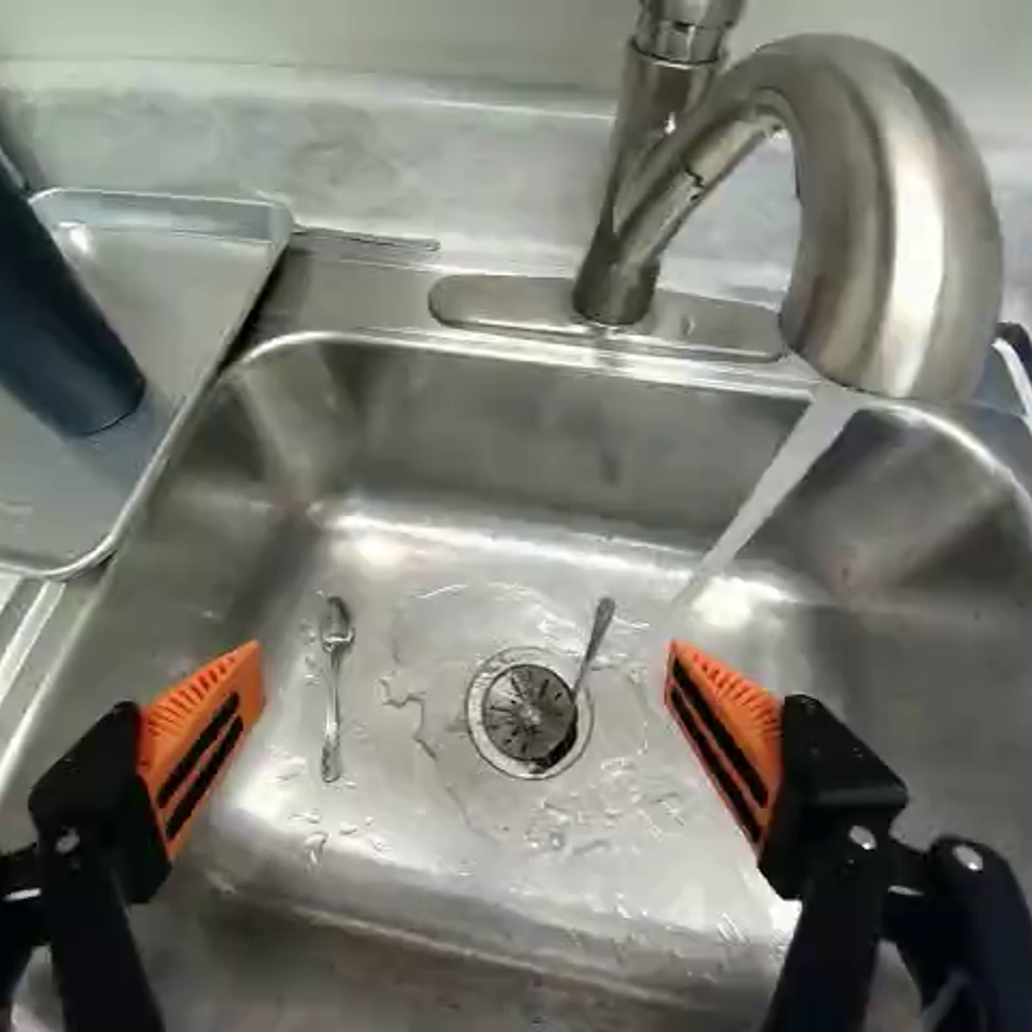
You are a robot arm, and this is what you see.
In the camera's image, would moving the drain straight to the left head it toward the faucet?
[A] yes
[B] no
=> B
For the faucet to be deleted by the crop, which half of the frame should be trimmed off, right or left?
[A] left
[B] right
=> B
When handing tools across in bottom-to-top image order, which of the faucet or the drain passes over first?
[A] the drain
[B] the faucet
=> A
If the camera focused exactly on the drain, would the faucet be blurred because it lies behind the focus or in front of the focus?
[A] behind the focus
[B] in front of the focus
=> B
If this were one lens of a stereo pair, which would show the larger disparity between left and right images: the faucet or the drain?
[A] the faucet
[B] the drain
=> A
